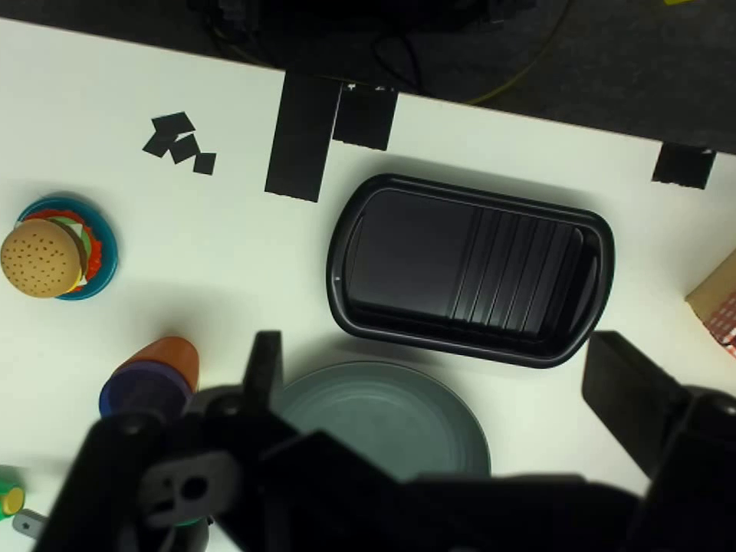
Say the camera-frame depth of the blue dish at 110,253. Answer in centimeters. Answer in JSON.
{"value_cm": 52.4}

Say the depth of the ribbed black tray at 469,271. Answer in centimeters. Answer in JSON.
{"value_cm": 53.1}

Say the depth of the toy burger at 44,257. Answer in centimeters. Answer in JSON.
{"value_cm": 47.1}

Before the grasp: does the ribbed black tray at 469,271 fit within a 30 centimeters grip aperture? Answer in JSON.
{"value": true}

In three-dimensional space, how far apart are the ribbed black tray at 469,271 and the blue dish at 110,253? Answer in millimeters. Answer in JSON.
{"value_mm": 337}

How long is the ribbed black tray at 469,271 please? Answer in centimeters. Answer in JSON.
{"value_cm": 26.1}

